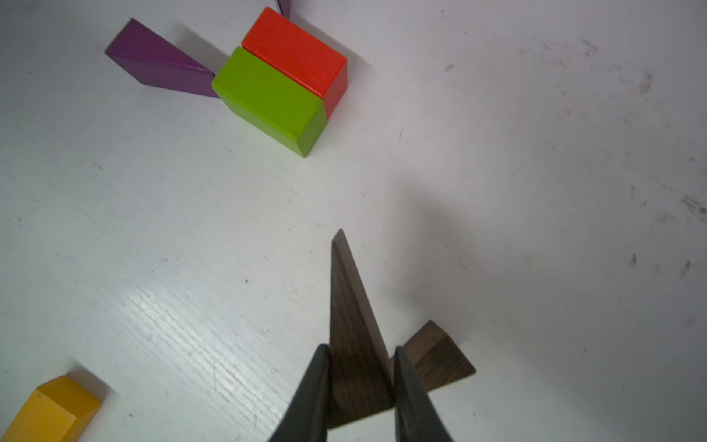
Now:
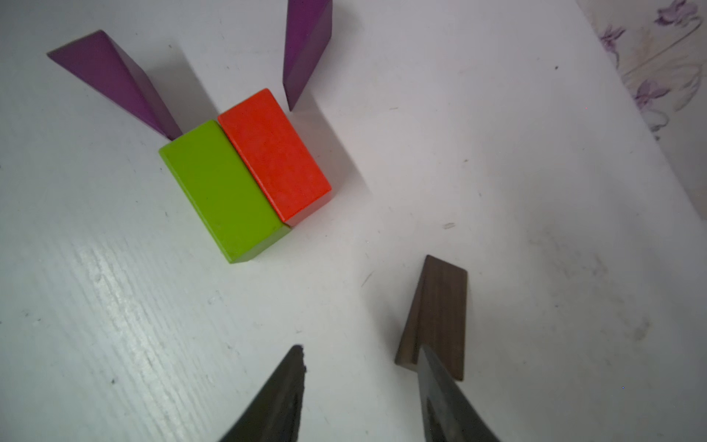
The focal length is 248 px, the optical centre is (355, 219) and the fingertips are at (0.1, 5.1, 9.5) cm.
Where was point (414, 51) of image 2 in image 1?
out of view
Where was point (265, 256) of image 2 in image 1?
[317, 150]
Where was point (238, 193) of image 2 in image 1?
[281, 90]
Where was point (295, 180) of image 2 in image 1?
[318, 63]
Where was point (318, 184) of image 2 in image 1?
[335, 59]
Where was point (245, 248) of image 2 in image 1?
[303, 126]
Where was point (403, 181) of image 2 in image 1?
[398, 49]
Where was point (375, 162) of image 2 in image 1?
[370, 44]
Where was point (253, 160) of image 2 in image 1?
[279, 62]
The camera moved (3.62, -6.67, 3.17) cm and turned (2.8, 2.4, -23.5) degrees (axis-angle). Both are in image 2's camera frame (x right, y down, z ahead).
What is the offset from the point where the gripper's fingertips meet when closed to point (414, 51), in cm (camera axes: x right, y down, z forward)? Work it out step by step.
Match in image 1: out of view, so can't triangulate
Depth ≈ 17.6 cm
Right of the camera ≈ 4.1 cm
Down from the camera ≈ -11.1 cm
Offset = (right, down, depth) - fingertips = (4.1, -11.1, 17.6) - (0.1, 5.1, 9.5) = (4.0, -16.2, 8.1) cm
Would closing now pinch that exact spot? no
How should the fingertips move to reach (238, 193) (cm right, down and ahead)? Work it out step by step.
Match in image 1: (281, 90)
Lens distortion: small
With the camera's turn undone = (281, 90) rotated by (-2.8, -2.4, 23.5) degrees = (326, 83)
Parallax in y = 83 - 193 = -110 px
Pixels from centre = 83 - 219 = -136 px
Depth = (focal length * move down - pixels from centre * move ahead) / parallax = (248 * (-6.67) - (-136) * 3.17) / (-110) = (-1654.16 - (-431.12)) / (-110) = -1223.04 / (-110) = 11.1 cm
Right of the camera = (x - centre x) * depth / focal length = (238 - 355) * 11.1 / 248 = -5.2 cm
Down from the camera = (y - centre y) * depth / focal length = (193 - 219) * 11.1 / 248 = -1.2 cm
Offset = (right, down, depth) - fingertips = (-5.2, -1.2, 11.1) - (0.1, 5.1, 9.5) = (-5.3, -6.3, 1.6) cm
Would closing now pinch that exact spot? no
